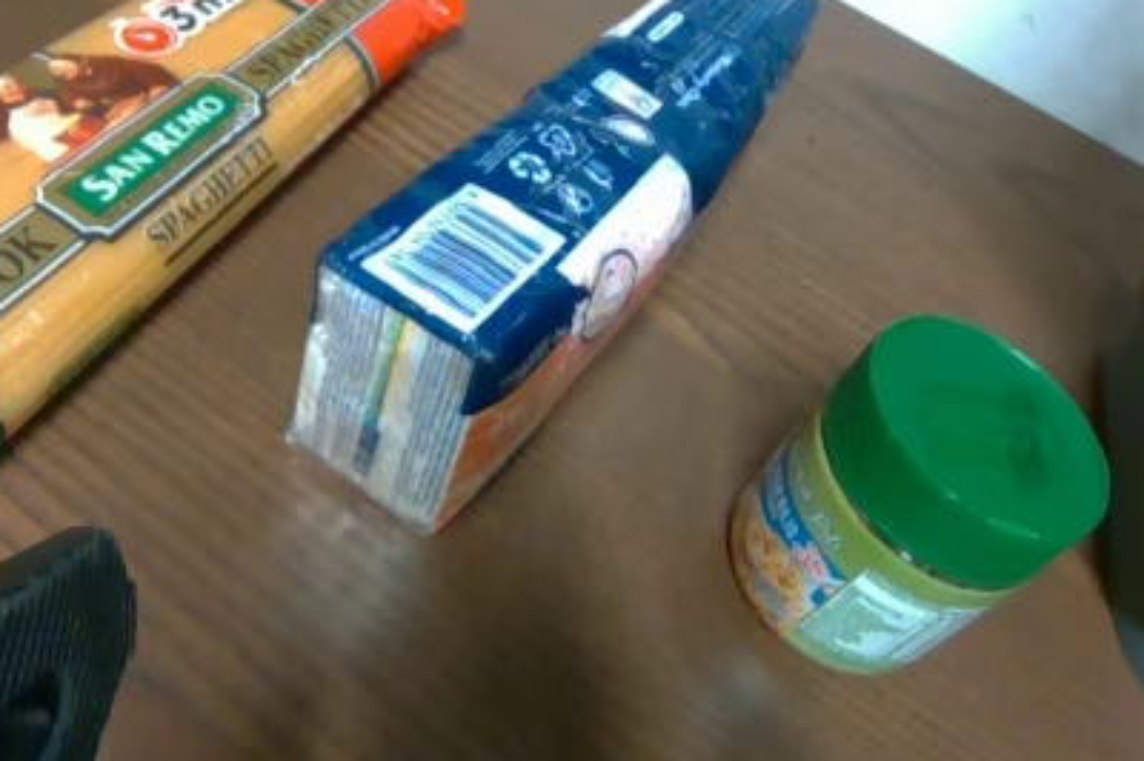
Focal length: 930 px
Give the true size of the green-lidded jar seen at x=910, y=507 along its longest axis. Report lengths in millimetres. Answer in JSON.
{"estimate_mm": 99}

